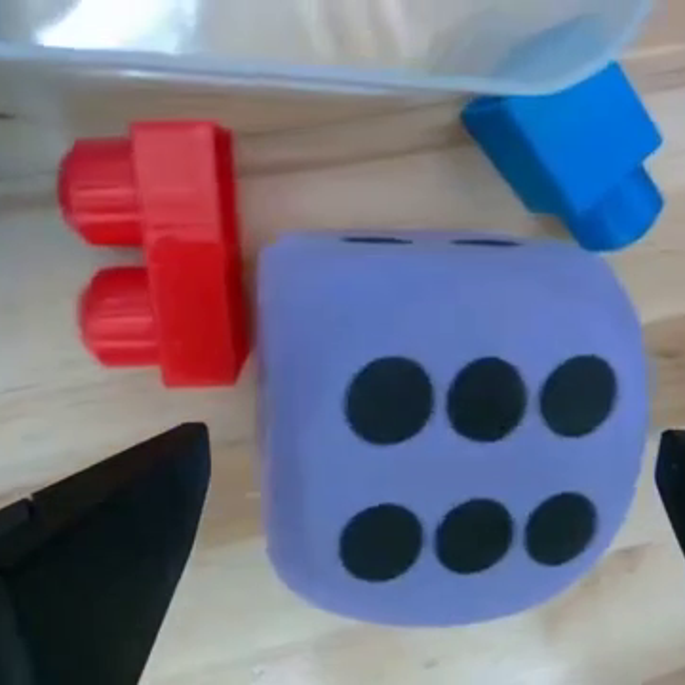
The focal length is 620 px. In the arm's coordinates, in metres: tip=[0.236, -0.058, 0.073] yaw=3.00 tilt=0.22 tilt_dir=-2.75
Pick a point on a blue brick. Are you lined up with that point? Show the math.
Blue brick: at (579, 155)
Going straight down, the gripper lands at: (430, 437)
Gap right in the image: about 0.053 m
Gap up in the image: about 0.053 m
Image right, in the arm's axes = (cos(yaw), sin(yaw)) = (cos(3.00), sin(3.00)) = (-0.990, 0.141)
Image up, in the arm's axes = (-sin(yaw), cos(yaw)) = (-0.141, -0.990)
Move = gap right * image right + gap up * image up = 0.053 * (-0.990, 0.141) + 0.053 * (-0.141, -0.990) = (-0.060, -0.045) m
Goal = tip + move = (0.236, -0.058) + (-0.060, -0.045) = (0.176, -0.103) m
Distance to move = sqrt((-0.060)^2 + (-0.045)^2) = 0.075 m
Lined up (within 0.02 m)? 0.075 >= 0.02, so no
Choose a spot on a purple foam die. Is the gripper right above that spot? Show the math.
Purple foam die: at (448, 429)
Going straight down, the gripper lands at: (430, 437)
Gap right in the image: about 0.004 m
Gap up in the image: about 0.001 m
Image right, in the arm's axes = (cos(yaw), sin(yaw)) = (cos(3.00), sin(3.00)) = (-0.990, 0.141)
Image up, in the arm's axes = (-sin(yaw), cos(yaw)) = (-0.141, -0.990)
Move = gap right * image right + gap up * image up = 0.004 * (-0.990, 0.141) + 0.001 * (-0.141, -0.990) = (-0.004, 0.000) m
Goal = tip + move = (0.236, -0.058) + (-0.004, 0.000) = (0.232, -0.058) m
Distance to move = sqrt((-0.004)^2 + 0.000^2) = 0.004 m
Lined up (within 0.02 m)? 0.004 < 0.02, so yes
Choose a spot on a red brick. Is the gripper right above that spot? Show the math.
Red brick: at (160, 248)
Going straight down, the gripper lands at: (430, 437)
Gap right in the image: about -0.052 m
Gap up in the image: about 0.031 m
Image right, in the arm's axes = (cos(yaw), sin(yaw)) = (cos(3.00), sin(3.00)) = (-0.990, 0.141)
Image up, in the arm's axes = (-sin(yaw), cos(yaw)) = (-0.141, -0.990)
Move = gap right * image right + gap up * image up = -0.052 * (-0.990, 0.141) + 0.031 * (-0.141, -0.990) = (0.047, -0.038) m
Goal = tip + move = (0.236, -0.058) + (0.047, -0.038) = (0.283, -0.096) m
Distance to move = sqrt(0.047^2 + (-0.038)^2) = 0.060 m
Lined up (within 0.02 m)? 0.060 >= 0.02, so no
